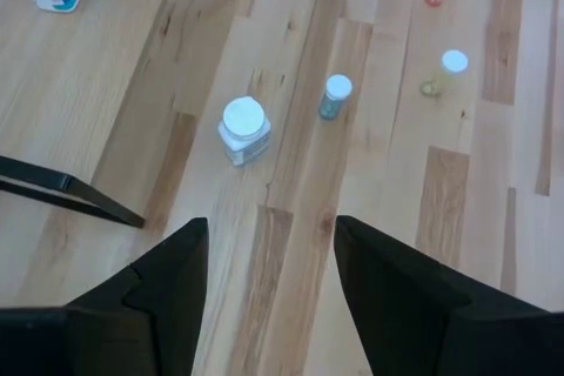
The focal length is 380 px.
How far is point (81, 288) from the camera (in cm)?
40.3
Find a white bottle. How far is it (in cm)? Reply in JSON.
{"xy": [244, 128], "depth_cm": 35.9}
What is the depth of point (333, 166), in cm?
43.3
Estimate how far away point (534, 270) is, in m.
0.393
